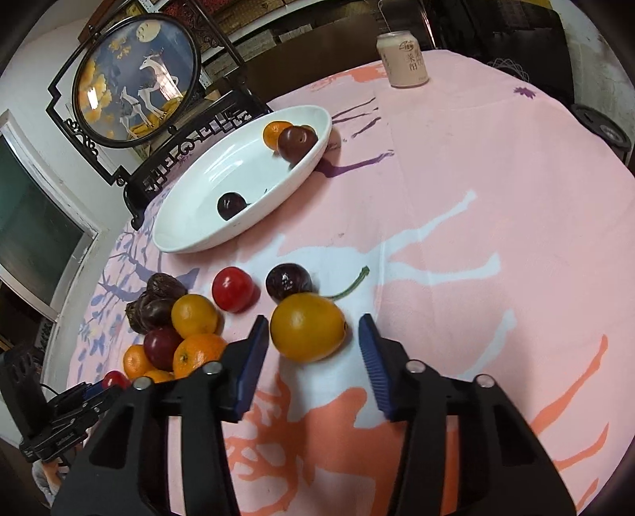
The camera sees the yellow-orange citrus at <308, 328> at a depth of 4.3 inches.
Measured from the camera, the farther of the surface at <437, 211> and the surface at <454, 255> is the surface at <437, 211>.
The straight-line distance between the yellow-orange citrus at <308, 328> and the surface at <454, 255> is 3.5 inches.
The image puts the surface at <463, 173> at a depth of 5.8 inches.
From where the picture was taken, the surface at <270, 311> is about 6.3 inches away.
